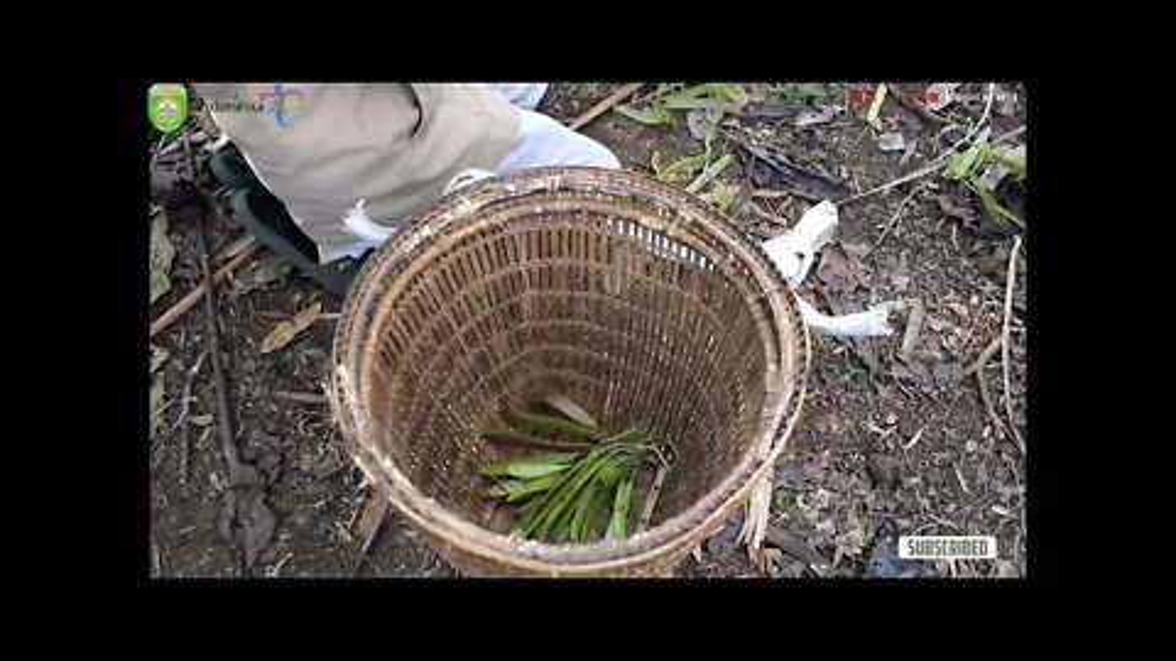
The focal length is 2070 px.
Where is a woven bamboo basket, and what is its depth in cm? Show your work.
Position in the image: (581, 339)
Endpoints: (336, 368), (807, 348)
Span in the image = sqrt((807 - 336)^2 + (368 - 348)^2) = 471 px
True span: about 40.0 cm
Depth = focal length * true span / span in the image = 2070 * 40.0 / 471 = 175.8 cm
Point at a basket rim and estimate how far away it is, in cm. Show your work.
Position in the image: (596, 549)
Endpoints: (331, 363), (807, 383)
Span in the image = sqrt((807 - 331)^2 + (383 - 363)^2) = 476 px
True span: about 37.5 cm
Depth = focal length * true span / span in the image = 2070 * 37.5 / 476 = 163.1 cm
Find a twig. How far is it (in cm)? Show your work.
Position in the image: (214, 324)
Endpoints: (187, 133), (233, 481)
Span in the image = sqrt((233 - 187)^2 + (481 - 133)^2) = 351 px
True span: about 31.7 cm
Depth = focal length * true span / span in the image = 2070 * 31.7 / 351 = 186.9 cm
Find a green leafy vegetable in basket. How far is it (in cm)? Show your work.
Position in the image: (567, 473)
Endpoints: (483, 473), (662, 459)
Span in the image = sqrt((662 - 483)^2 + (473 - 459)^2) = 180 px
True span: about 15.8 cm
Depth = focal length * true span / span in the image = 2070 * 15.8 / 180 = 181.7 cm
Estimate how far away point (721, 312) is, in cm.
174.5
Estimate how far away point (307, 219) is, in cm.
186.2
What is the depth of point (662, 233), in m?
1.75
